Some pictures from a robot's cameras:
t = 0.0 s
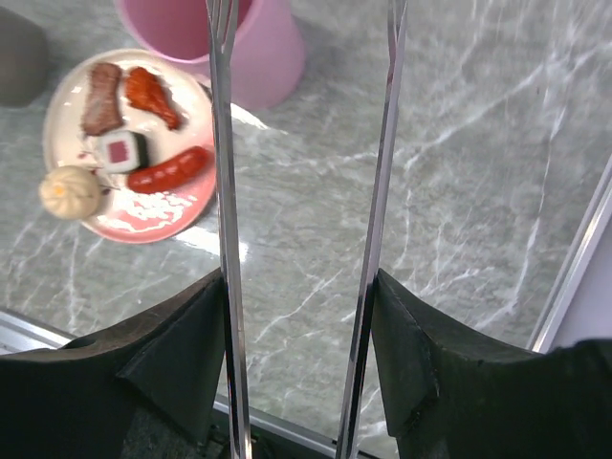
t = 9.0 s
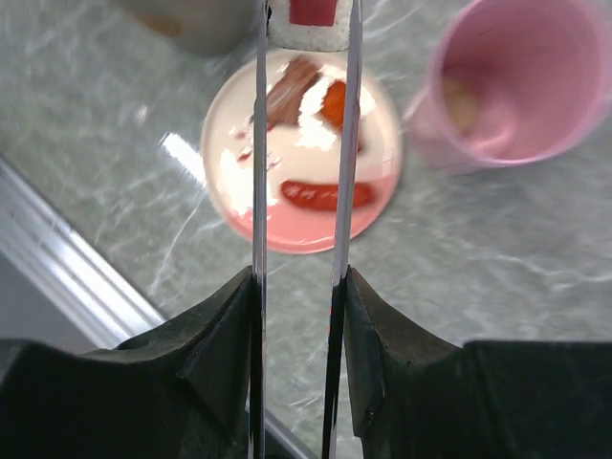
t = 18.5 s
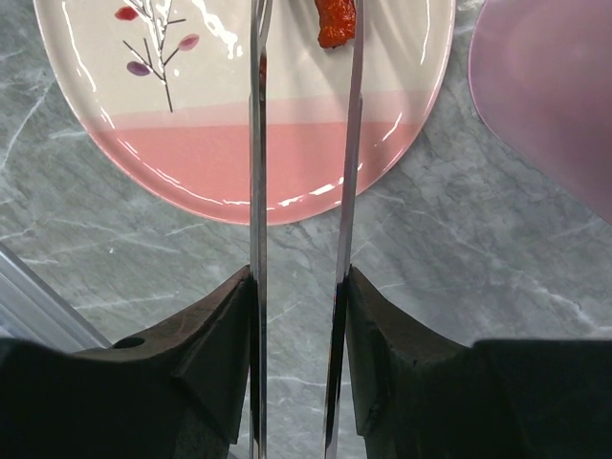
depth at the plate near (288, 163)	21.4 cm
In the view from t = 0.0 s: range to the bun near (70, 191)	39.3 cm
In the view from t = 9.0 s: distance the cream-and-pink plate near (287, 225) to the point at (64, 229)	27.9 cm
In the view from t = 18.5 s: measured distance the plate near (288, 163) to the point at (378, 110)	5.7 cm
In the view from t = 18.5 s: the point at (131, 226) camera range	25.9 cm
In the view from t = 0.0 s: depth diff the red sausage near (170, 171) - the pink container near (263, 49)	10.8 cm
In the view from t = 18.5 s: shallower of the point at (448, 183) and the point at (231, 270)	the point at (448, 183)
